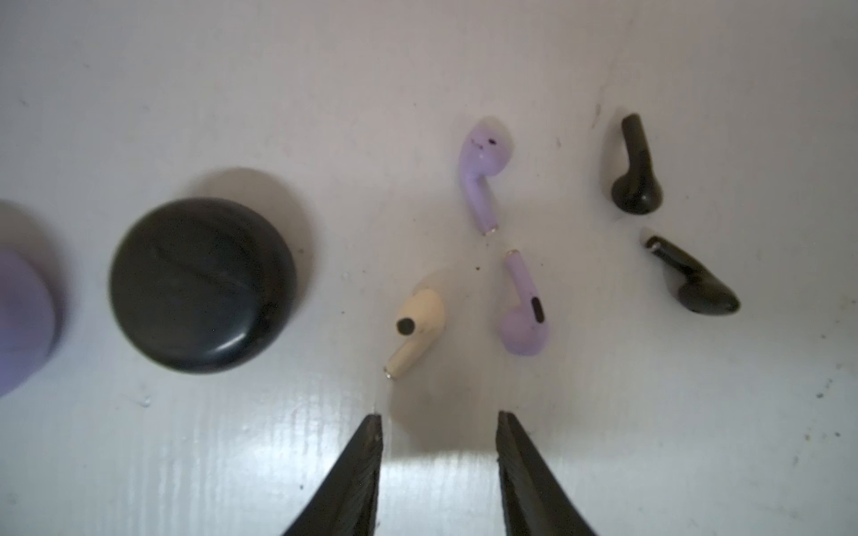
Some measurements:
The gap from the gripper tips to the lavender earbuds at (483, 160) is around 3 inches.
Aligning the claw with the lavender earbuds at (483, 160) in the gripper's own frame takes 1 inch to the right and 3 inches up.
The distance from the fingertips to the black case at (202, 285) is 3 inches.
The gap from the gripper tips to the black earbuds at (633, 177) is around 4 inches.
